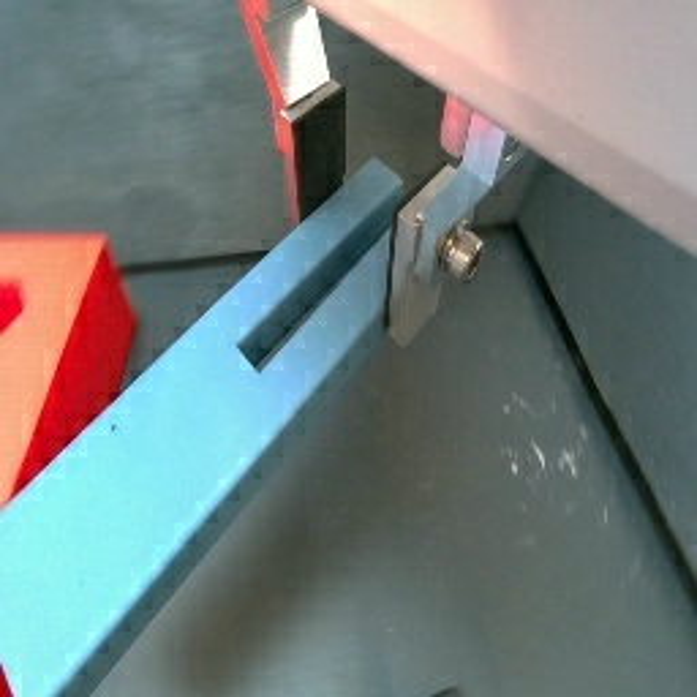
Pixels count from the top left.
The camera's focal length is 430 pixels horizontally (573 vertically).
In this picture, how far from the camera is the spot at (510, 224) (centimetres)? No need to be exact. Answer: ~30 cm
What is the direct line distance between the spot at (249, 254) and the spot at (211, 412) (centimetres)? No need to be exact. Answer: ~18 cm
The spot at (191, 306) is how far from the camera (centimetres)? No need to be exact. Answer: ~27 cm
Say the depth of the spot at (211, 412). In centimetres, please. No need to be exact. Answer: ~12 cm
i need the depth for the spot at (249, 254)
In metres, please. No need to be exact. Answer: ~0.28 m
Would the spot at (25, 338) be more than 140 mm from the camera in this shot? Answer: Yes
